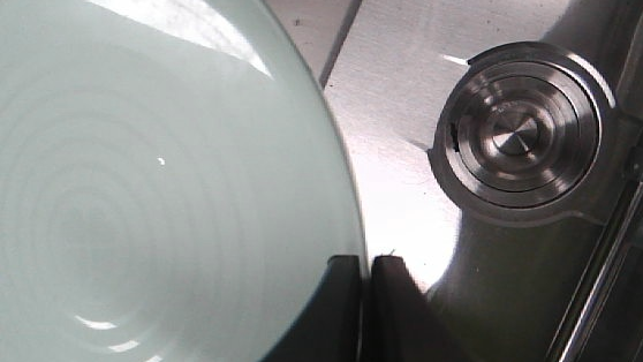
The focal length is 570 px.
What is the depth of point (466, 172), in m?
0.44
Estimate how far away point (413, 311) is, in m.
0.09
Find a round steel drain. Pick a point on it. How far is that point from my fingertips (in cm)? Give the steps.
Where the fingertips would meet: at (368, 295), depth ≈ 12.0 cm
Round steel drain: at (515, 146), depth ≈ 42.5 cm
Forward = object depth − fingertip depth = 42.5 − 12.0 = 30.5 cm
Right of the fingertips ≈ 11.0 cm
Down from the fingertips ≈ -3.5 cm
Distance = √(forward² + right² + down²) = √(30.5² + 11.0² + (-3.5)²) = 32.6 cm
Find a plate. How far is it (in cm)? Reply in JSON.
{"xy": [178, 198], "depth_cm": 14.6}
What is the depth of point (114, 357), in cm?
15.4
